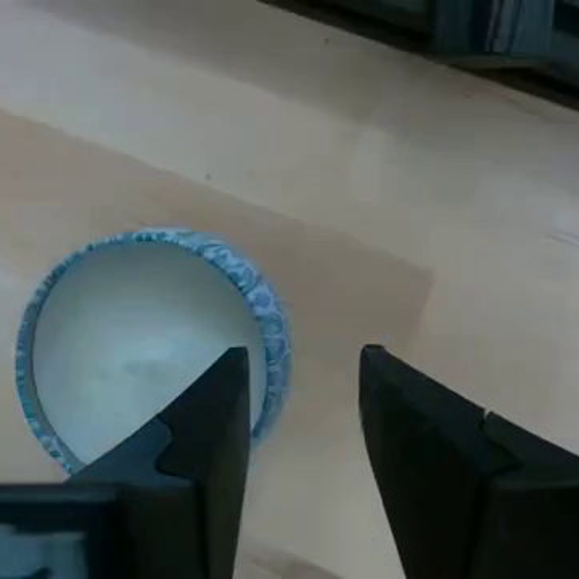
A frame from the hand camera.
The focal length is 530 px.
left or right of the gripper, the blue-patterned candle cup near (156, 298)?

left

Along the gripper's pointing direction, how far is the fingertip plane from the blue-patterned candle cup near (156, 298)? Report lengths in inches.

0.7

